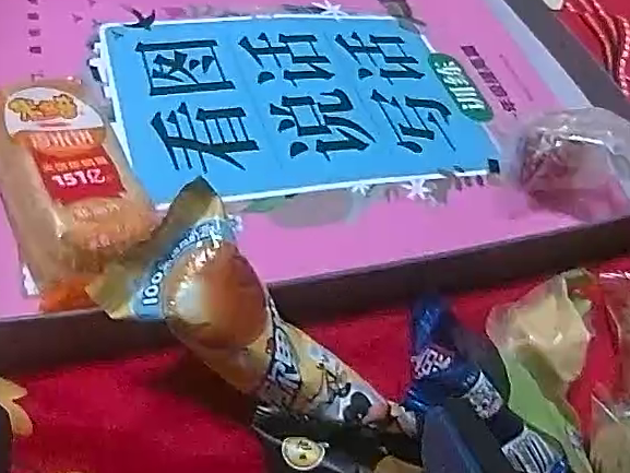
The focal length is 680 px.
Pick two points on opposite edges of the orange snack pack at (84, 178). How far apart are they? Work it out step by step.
Real size: about 4.4 cm
Edge pixels: (7, 213), (127, 159)
Size in pixels = sqrt((127 - 7)^2 + (213 - 159)^2) = 132 px
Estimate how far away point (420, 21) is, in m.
0.35
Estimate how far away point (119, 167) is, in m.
0.22
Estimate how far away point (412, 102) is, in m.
0.30
